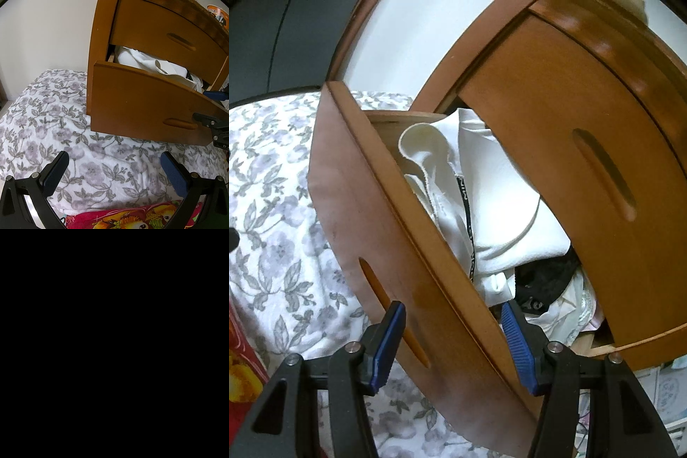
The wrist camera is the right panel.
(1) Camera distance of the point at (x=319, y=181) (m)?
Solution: 0.182 meters
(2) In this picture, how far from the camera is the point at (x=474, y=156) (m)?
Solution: 0.197 meters
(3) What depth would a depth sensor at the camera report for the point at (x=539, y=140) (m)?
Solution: 0.197 meters
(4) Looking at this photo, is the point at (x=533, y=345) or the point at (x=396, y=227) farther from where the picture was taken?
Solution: the point at (x=396, y=227)
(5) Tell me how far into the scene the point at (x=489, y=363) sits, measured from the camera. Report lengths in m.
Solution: 0.087 meters
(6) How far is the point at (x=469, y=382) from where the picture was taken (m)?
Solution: 0.106 meters
